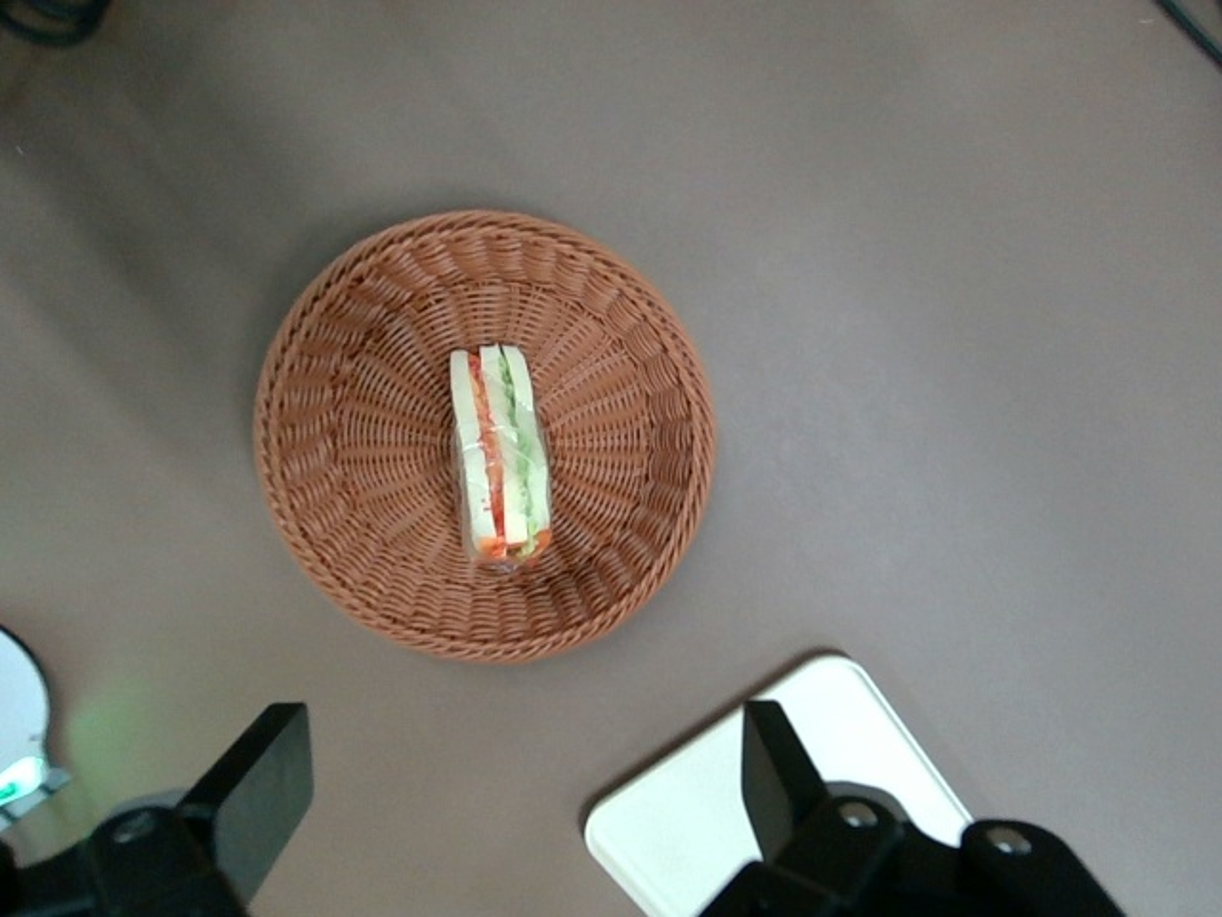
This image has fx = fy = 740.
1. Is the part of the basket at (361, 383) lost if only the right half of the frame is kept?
yes
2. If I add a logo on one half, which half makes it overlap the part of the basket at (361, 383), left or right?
left
